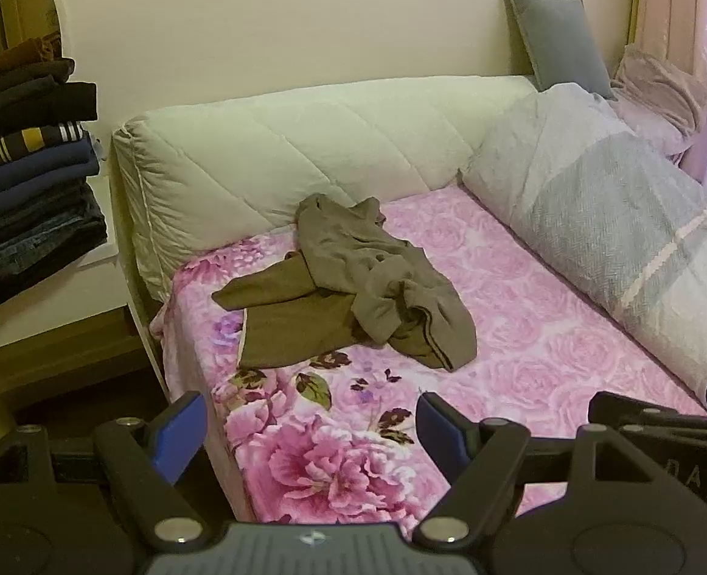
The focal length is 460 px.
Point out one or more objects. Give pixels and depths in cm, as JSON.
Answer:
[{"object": "white desk", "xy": [16, 309], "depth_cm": 67.6}, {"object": "pink floral bed", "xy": [533, 364], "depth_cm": 71.5}, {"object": "cream headboard", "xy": [296, 157], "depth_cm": 94.4}, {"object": "olive-brown garment", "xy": [351, 291], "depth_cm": 80.4}]

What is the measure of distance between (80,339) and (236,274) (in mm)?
662

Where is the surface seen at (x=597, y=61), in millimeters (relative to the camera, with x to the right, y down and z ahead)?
(837, -758, 1264)

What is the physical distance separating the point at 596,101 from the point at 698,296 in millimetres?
689

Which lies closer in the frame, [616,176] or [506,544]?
[506,544]

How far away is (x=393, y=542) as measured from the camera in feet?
0.196

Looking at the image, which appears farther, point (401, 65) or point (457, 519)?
point (401, 65)

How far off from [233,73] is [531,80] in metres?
0.887

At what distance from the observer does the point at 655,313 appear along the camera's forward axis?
2.330 feet

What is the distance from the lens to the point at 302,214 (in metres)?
0.968

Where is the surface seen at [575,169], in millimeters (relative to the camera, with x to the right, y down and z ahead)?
(522, -276, 968)

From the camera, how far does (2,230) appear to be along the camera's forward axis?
0.569 m

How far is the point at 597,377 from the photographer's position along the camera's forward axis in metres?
0.689

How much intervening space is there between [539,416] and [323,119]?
0.730 meters

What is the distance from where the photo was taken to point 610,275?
80.7 cm

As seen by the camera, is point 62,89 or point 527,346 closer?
point 62,89

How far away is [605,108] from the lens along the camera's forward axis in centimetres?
109.3

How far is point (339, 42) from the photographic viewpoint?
3.272 feet
